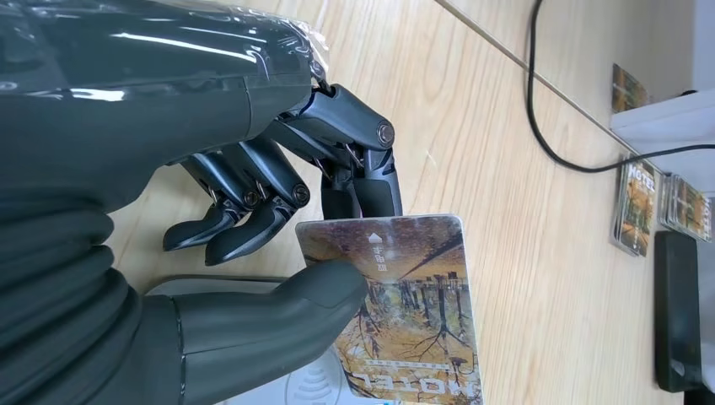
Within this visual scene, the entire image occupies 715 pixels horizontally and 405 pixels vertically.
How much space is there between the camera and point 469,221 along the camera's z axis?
242mm
